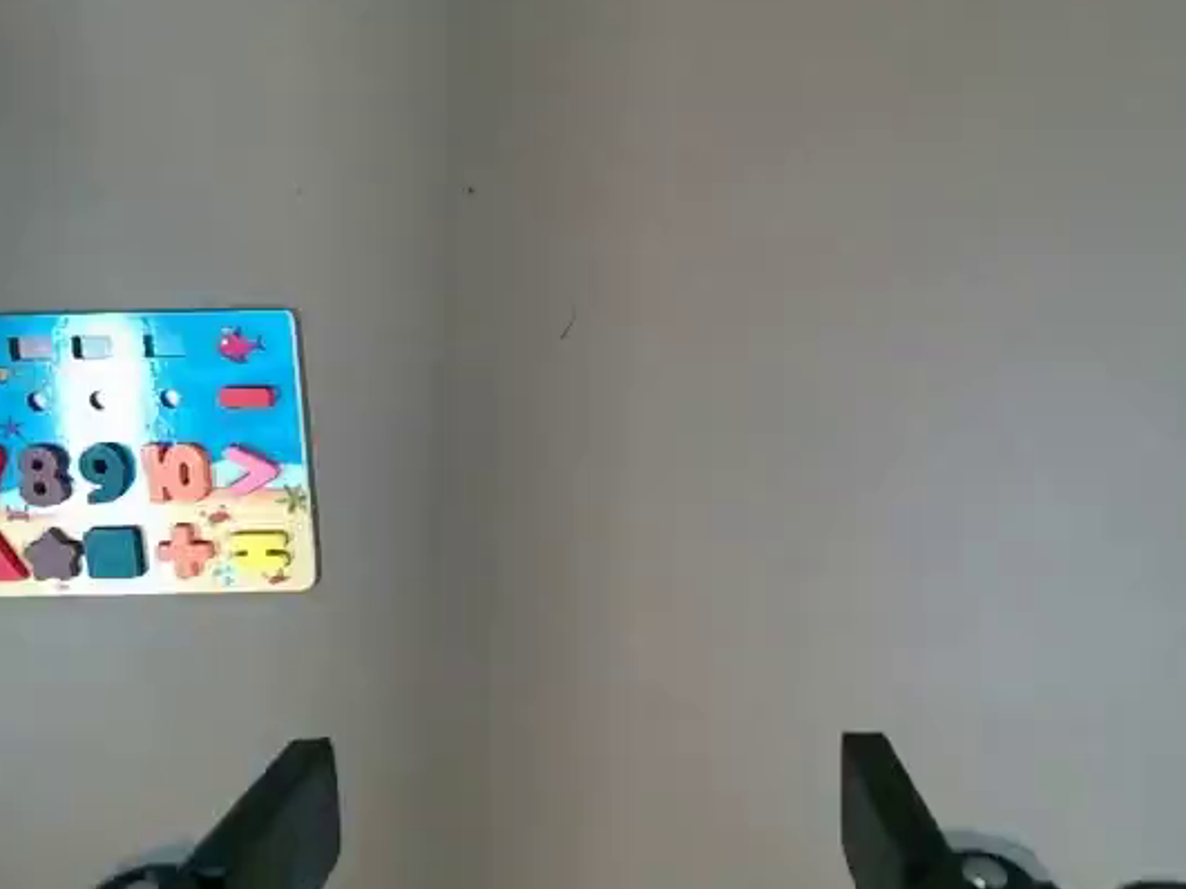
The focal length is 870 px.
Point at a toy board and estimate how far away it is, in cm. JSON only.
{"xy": [117, 454], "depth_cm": 53.9}
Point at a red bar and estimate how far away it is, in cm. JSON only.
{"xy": [242, 398], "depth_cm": 53.4}
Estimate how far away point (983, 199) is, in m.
0.51
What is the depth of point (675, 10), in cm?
49.8
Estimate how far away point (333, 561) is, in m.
0.55
